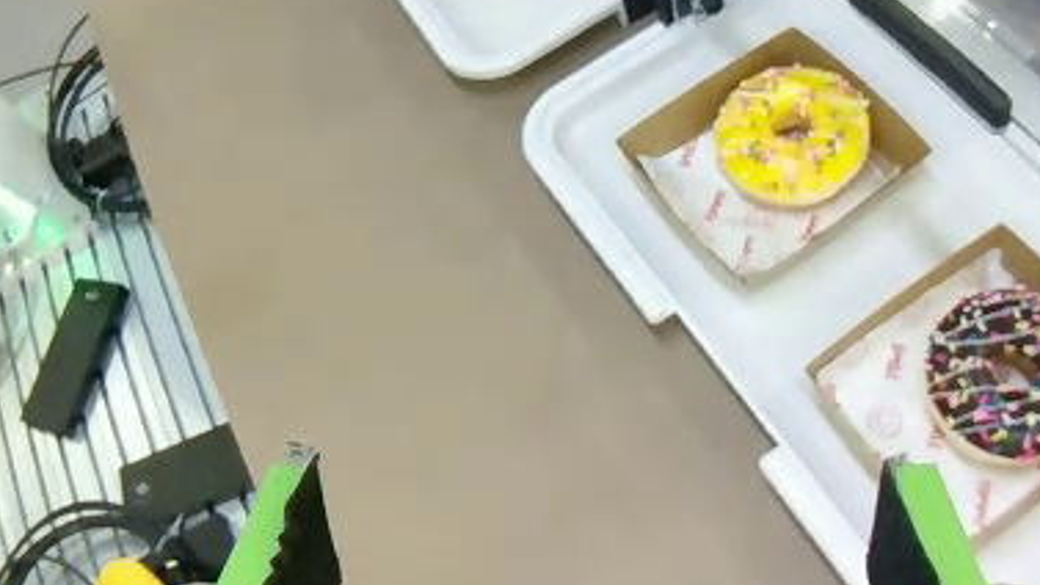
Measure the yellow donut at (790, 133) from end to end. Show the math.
True span ≈ 9.3 cm
Endpoints: (715, 137), (870, 137)
Apparent span = 870 - 715 = 155 px
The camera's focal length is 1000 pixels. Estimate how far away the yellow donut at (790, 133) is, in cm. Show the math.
Distance = focal length × true span / apparent span = 1000 × 9.3 / 155 = 60.0 cm
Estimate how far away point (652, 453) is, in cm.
53.5
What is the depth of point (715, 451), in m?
0.529
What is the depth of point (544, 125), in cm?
63.7
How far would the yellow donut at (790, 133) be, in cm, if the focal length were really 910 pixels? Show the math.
Distance = focal length × true span / apparent span = 910 × 9.3 / 155 = 54.6 cm
